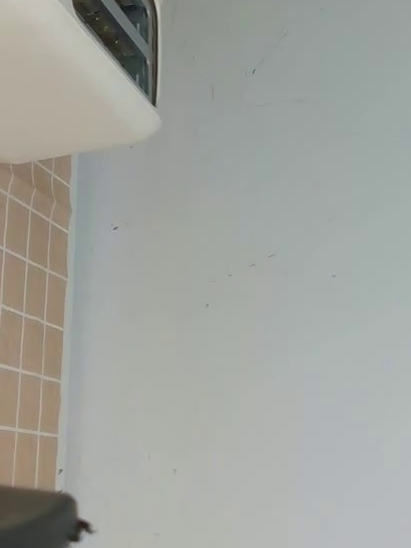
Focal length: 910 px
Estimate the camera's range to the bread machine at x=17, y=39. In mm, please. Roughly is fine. Measured from the camera, the bread machine at x=17, y=39 is 516 millimeters away.
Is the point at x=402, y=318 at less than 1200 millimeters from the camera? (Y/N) Y
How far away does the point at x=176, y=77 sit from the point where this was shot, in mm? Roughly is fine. In camera coordinates, the point at x=176, y=77 has a depth of 901 millimeters.
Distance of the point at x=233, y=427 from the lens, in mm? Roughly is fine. The camera sees the point at x=233, y=427 at a depth of 799 millimeters.
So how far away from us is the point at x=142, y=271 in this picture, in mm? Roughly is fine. Judging by eye, the point at x=142, y=271 is 863 millimeters from the camera.
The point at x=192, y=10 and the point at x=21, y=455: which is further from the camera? Looking at the point at x=192, y=10 and the point at x=21, y=455, the one further back is the point at x=192, y=10.
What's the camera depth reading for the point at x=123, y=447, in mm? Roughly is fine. Along the camera's viewing axis, the point at x=123, y=447 is 828 millimeters out.
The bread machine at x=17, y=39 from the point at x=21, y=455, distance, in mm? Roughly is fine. The vector from the bread machine at x=17, y=39 to the point at x=21, y=455 has a length of 394 millimeters.
